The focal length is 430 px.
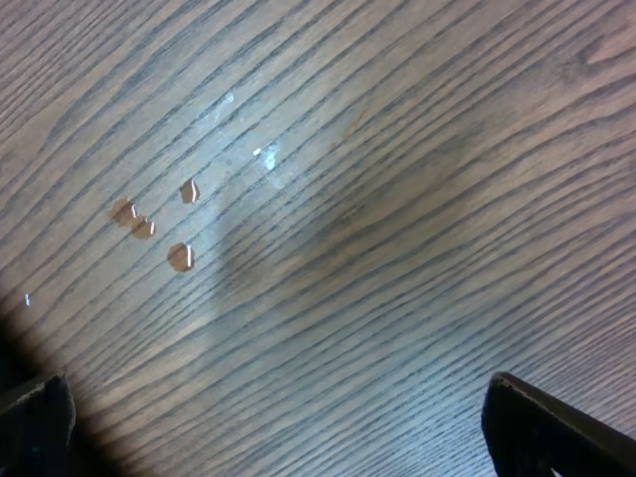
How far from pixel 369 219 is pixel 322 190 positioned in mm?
25

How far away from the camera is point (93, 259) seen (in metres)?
0.199

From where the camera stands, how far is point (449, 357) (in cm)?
21.0

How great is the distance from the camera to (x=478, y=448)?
21.7 centimetres

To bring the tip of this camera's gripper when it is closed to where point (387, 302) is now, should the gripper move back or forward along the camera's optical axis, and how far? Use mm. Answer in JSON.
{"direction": "forward", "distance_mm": 110}

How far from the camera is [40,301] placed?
20.2 centimetres

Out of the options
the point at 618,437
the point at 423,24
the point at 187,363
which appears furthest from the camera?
the point at 187,363

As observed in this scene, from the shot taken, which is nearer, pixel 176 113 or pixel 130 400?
pixel 176 113

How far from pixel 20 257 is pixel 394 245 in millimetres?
182

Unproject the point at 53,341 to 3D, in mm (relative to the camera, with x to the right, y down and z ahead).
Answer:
(-134, 52, 206)

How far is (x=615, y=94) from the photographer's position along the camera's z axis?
0.193 m

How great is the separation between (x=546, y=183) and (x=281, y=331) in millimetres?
136

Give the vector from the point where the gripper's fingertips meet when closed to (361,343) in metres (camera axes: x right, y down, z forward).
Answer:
(0.030, 0.016, 0.113)

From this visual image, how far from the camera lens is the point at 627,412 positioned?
0.215 m

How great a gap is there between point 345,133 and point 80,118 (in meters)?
0.123

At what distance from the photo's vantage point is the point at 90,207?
0.196 meters

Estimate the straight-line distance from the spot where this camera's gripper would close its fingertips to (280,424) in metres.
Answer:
0.133

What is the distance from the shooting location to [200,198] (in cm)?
19.6

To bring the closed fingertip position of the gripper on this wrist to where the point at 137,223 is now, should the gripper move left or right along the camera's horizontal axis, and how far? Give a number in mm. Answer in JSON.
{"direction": "left", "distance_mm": 76}

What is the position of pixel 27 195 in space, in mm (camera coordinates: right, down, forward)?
(-141, -21, 194)

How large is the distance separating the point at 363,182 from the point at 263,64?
0.069m

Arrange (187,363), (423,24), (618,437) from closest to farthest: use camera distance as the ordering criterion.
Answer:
(618,437)
(423,24)
(187,363)

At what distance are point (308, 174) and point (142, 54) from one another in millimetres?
92

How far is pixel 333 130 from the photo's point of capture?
193 millimetres

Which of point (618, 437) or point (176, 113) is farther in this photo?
point (176, 113)

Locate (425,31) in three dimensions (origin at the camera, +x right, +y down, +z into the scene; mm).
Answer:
(46, -88, 187)
